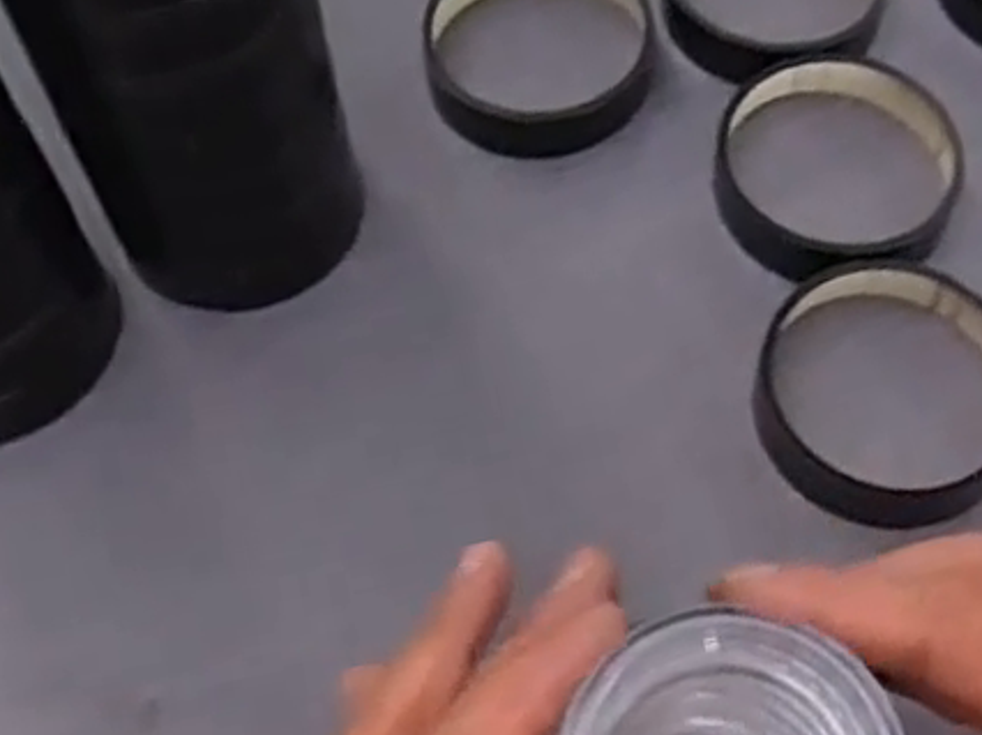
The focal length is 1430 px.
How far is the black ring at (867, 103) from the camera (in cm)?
40.9
